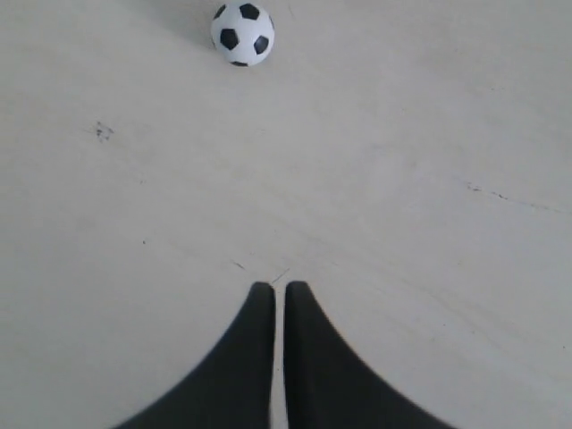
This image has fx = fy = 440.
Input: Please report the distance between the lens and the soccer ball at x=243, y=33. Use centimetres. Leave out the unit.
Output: 23.5
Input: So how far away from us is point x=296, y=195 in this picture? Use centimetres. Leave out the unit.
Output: 26.8
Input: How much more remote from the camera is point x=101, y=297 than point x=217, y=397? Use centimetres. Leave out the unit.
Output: 20.2
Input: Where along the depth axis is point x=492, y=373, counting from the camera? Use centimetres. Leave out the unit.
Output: 26.6
